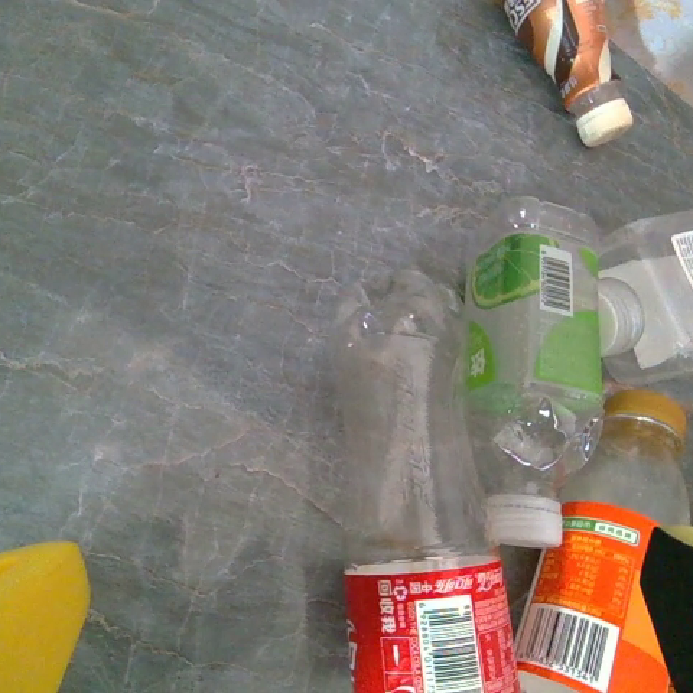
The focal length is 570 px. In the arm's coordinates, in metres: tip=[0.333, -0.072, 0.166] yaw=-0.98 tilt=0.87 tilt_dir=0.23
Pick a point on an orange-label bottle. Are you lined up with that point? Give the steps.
Orange-label bottle: pixel (588, 638)
Where the gripper would land if it went straight down: (220, 554)
Gap right in the image ~ 0.130 m
Gap up in the image ~ -0.032 m
Image right, in the arm's axes = (cos(yaw), sin(yaw)) = (cos(-0.98), sin(-0.98)) = (0.557, -0.830)
Image up, in the arm's axes = (-sin(yaw), cos(yaw)) = (0.830, 0.557)
Move = gap right * image right + gap up * image up = 0.130 * (0.557, -0.830) + (-0.032) * (0.830, 0.557) = (0.046, -0.126) m
New position = tip + move = (0.333, -0.072) + (0.046, -0.126) = (0.379, -0.198) m
Length of the move = sqrt(0.046**2 + (-0.126)**2) = 0.134 m
Lined up (within 0.02 m)? 0.134 >= 0.02, so no
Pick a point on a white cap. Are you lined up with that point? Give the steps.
White cap: pixel (521, 520)
Where the gripper would land if it went straight down: (220, 554)
Gap right in the image ~ 0.117 m
Gap up in the image ~ 0.012 m
Image right, in the arm's axes = (cos(yaw), sin(yaw)) = (cos(-0.98), sin(-0.98)) = (0.557, -0.830)
Image up, in the arm's axes = (-sin(yaw), cos(yaw)) = (0.830, 0.557)
Move = gap right * image right + gap up * image up = 0.117 * (0.557, -0.830) + 0.012 * (0.830, 0.557) = (0.075, -0.090) m
New position = tip + move = (0.333, -0.072) + (0.075, -0.090) = (0.408, -0.162) m
Length of the move = sqrt(0.075**2 + (-0.090)**2) = 0.117 m
Lined up (within 0.02 m)? 0.117 >= 0.02, so no
